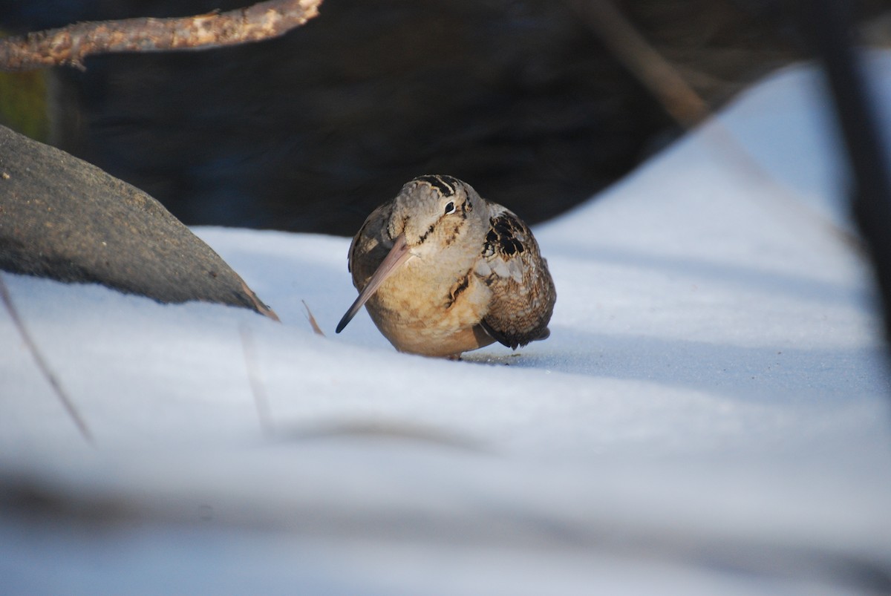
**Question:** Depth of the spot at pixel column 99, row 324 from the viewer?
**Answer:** 57.9 centimetres

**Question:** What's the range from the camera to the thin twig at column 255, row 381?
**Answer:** 56.6 centimetres

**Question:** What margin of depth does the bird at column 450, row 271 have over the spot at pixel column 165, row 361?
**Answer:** 19.0 centimetres

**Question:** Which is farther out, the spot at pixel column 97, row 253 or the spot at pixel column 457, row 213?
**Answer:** the spot at pixel column 457, row 213

